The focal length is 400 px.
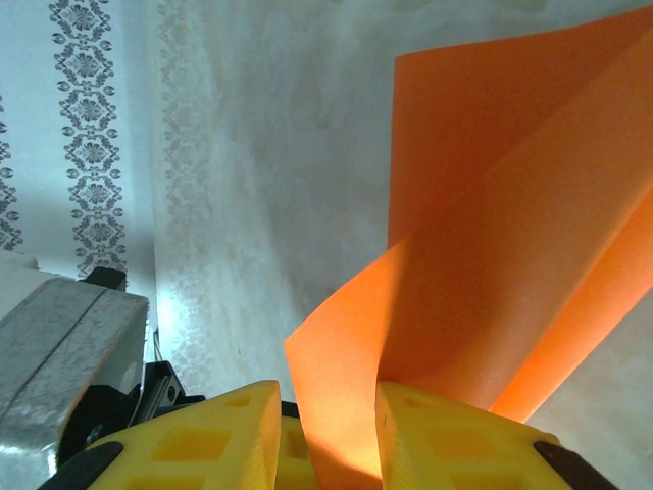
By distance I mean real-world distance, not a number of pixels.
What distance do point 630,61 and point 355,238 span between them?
9.6cm

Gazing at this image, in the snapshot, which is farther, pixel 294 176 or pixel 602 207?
pixel 294 176

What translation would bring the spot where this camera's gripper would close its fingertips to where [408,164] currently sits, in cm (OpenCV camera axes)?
(2.3, -5.9, 2.0)

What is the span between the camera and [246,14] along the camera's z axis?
0.218 m

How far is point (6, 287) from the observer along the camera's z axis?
0.086 m

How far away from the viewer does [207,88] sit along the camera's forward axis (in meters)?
0.294

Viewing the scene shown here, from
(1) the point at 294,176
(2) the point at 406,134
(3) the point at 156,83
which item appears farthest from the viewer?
(3) the point at 156,83

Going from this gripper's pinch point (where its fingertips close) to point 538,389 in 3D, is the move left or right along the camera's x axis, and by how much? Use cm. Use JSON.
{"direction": "right", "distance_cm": 4.6}

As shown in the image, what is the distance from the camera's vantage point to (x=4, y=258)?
101mm

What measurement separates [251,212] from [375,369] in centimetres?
16.4

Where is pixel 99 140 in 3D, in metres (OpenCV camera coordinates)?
(-0.335, -0.161, 0.587)

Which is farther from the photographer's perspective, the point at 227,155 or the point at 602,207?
the point at 227,155

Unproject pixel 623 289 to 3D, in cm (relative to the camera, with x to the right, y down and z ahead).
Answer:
(5.5, 0.7, 7.3)

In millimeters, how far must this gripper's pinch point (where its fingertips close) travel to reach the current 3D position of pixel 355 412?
12

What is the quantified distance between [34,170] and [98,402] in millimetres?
610

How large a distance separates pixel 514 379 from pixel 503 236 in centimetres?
3.5

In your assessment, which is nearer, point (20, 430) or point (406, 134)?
point (20, 430)

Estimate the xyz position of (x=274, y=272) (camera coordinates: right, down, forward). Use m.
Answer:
(-0.028, 0.012, 0.216)

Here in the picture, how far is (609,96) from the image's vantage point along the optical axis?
0.066 meters

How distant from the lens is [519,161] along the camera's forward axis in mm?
71

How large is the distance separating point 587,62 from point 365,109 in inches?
2.93

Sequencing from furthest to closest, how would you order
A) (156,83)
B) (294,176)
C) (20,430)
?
(156,83), (294,176), (20,430)

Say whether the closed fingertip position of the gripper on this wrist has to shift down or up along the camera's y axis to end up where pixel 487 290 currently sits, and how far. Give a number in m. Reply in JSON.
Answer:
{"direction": "up", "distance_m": 0.027}

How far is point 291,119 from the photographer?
0.605 feet

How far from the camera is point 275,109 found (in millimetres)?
198

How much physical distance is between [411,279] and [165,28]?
1.423 ft

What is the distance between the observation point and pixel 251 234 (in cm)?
24.1
